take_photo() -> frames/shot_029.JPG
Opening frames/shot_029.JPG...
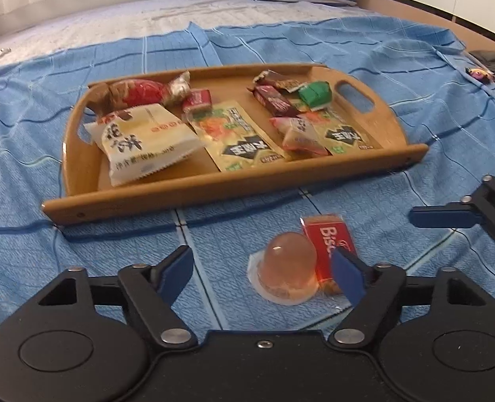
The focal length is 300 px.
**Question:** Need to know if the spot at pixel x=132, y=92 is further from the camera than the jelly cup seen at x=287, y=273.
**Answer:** Yes

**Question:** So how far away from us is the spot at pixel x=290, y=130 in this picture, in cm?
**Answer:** Estimated at 26.9 cm.

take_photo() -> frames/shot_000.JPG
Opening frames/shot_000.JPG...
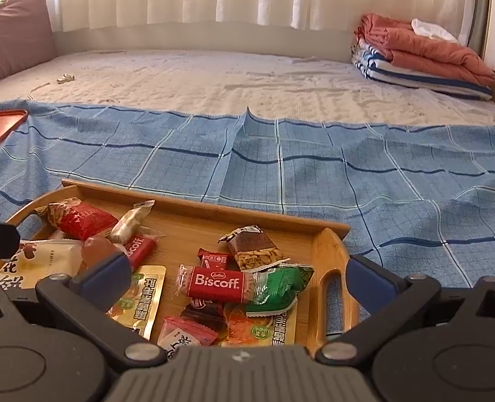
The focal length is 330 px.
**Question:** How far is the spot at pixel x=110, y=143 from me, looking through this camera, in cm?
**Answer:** Roughly 56.3 cm.

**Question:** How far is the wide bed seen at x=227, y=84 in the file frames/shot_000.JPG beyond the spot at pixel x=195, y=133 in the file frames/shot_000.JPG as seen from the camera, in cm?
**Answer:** Around 36.8 cm deeper.

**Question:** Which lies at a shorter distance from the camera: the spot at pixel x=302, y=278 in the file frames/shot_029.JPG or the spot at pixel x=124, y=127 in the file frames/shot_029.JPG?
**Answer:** The spot at pixel x=302, y=278 in the file frames/shot_029.JPG is the nearer one.

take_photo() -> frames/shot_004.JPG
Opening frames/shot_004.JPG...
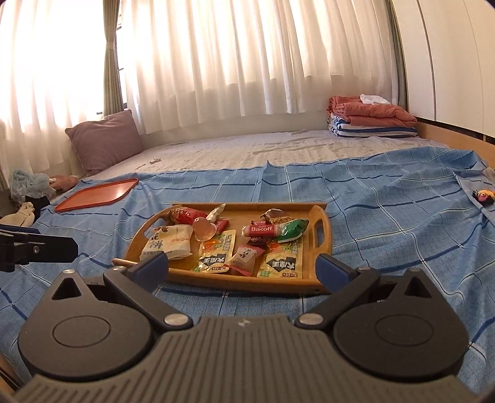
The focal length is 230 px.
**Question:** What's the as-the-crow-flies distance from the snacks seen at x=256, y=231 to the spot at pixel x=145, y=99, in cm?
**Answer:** Looks like 176.2 cm.

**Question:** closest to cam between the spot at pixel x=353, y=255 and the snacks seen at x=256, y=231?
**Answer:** The spot at pixel x=353, y=255 is closer.

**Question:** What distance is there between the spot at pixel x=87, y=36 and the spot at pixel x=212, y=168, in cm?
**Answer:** Estimated: 168.7 cm.

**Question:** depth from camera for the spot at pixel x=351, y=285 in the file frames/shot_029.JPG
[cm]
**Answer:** Maybe 10.9 cm.

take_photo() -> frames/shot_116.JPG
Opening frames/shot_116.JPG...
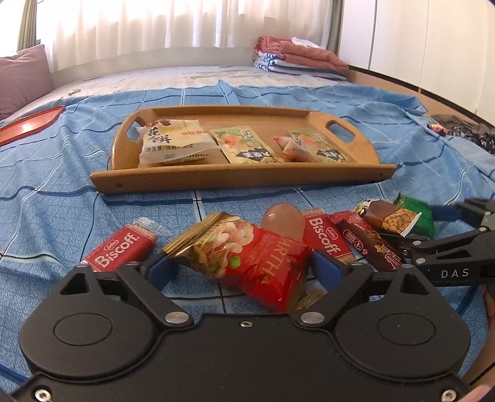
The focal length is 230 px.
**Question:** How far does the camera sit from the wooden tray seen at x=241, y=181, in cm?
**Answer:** The wooden tray seen at x=241, y=181 sits about 23.6 cm away.

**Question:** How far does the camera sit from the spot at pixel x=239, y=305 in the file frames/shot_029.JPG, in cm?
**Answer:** The camera is 17.8 cm from the spot at pixel x=239, y=305 in the file frames/shot_029.JPG.

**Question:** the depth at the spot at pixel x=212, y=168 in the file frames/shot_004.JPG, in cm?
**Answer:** 95.4 cm.

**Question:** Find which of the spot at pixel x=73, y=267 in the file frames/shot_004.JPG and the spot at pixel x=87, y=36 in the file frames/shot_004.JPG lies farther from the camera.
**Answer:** My answer is the spot at pixel x=87, y=36 in the file frames/shot_004.JPG.

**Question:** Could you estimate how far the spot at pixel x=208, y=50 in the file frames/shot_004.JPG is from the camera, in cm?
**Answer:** It's roughly 147.4 cm from the lens.

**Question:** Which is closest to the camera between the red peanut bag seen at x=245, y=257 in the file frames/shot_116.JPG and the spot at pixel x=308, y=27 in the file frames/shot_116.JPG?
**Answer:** Closer: the red peanut bag seen at x=245, y=257 in the file frames/shot_116.JPG

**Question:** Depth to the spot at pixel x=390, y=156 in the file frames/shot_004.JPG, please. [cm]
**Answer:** 75.8 cm, roughly.

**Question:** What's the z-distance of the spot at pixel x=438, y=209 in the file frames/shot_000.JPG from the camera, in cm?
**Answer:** 40.5 cm or so.

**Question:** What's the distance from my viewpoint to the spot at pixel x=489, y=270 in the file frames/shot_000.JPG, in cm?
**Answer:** Around 33.1 cm.

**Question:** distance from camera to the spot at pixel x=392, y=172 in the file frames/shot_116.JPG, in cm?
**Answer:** The camera is 27.8 cm from the spot at pixel x=392, y=172 in the file frames/shot_116.JPG.

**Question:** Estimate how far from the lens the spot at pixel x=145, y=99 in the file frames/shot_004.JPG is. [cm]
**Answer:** That's 168.4 cm.

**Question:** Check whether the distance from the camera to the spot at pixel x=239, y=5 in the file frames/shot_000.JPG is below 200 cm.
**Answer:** Yes

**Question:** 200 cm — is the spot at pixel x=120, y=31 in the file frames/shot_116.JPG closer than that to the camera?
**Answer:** Yes

